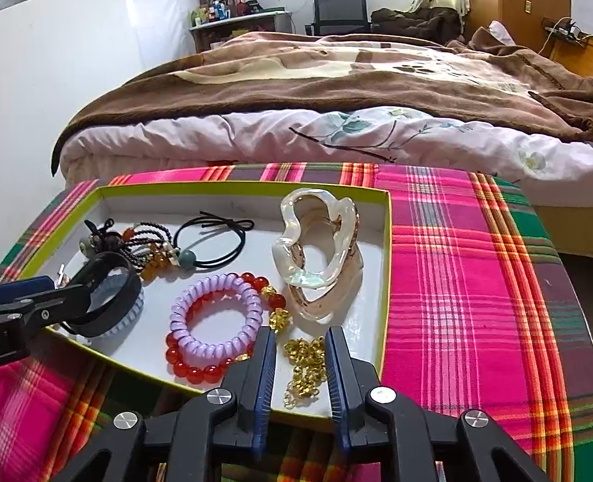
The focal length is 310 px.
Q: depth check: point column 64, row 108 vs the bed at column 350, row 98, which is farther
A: point column 64, row 108
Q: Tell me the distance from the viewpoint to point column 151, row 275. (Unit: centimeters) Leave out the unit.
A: 20.5
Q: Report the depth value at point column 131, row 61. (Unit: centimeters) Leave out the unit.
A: 149.2
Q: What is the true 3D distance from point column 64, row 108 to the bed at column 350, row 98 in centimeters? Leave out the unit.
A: 141.9
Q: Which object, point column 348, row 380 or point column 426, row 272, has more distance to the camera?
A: point column 426, row 272
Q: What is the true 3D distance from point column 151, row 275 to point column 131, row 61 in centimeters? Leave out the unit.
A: 196.2
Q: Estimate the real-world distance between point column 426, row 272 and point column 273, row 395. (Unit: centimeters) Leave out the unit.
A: 12.3
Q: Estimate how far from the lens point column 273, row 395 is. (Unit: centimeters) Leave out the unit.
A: 13.9
